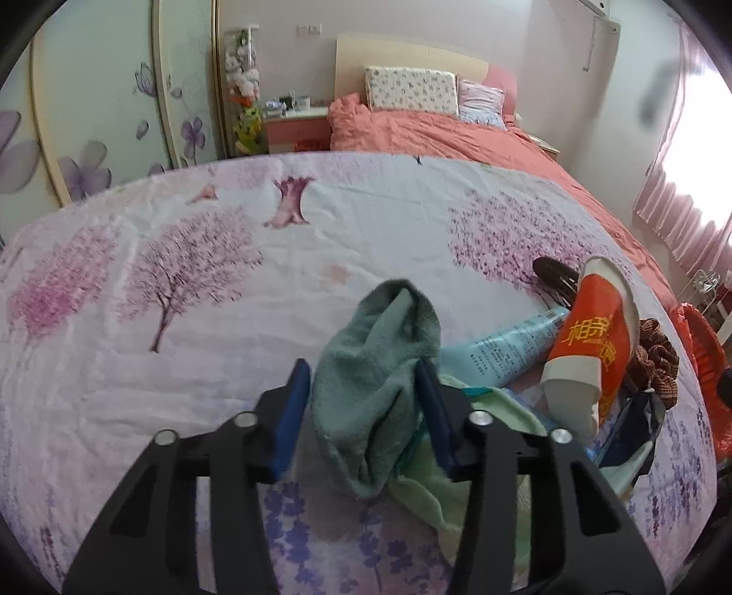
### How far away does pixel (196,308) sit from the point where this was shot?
approx. 15.6 centimetres

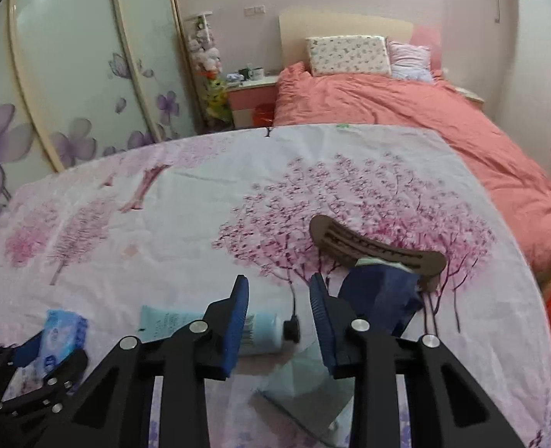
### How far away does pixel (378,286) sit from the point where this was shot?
approx. 10.8 centimetres

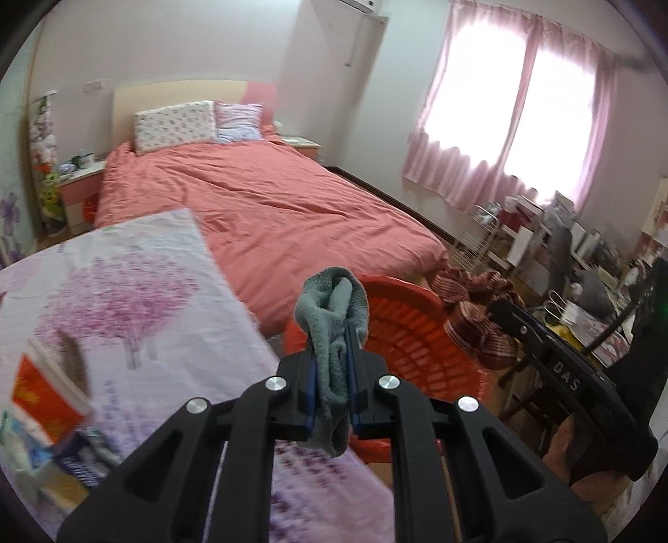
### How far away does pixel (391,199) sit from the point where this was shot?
approx. 270.2 centimetres

